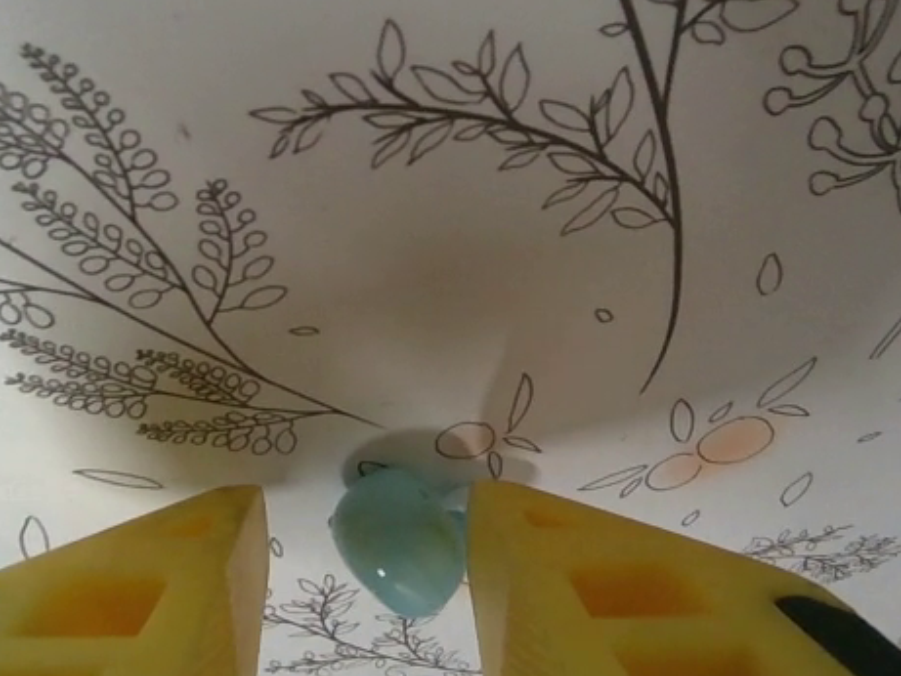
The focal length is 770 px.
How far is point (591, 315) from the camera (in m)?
0.087
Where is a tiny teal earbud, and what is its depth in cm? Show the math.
Pixel: (399, 540)
Opposite edges: (346, 494), (456, 586)
Span in the image = sqrt((456 - 346)^2 + (586 - 494)^2) = 143 px
True span ≈ 1.8 cm
Distance = focal length * true span / span in the image = 770 * 1.8 / 143 = 9.7 cm
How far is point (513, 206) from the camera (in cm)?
7.4
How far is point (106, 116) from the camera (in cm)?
6.1
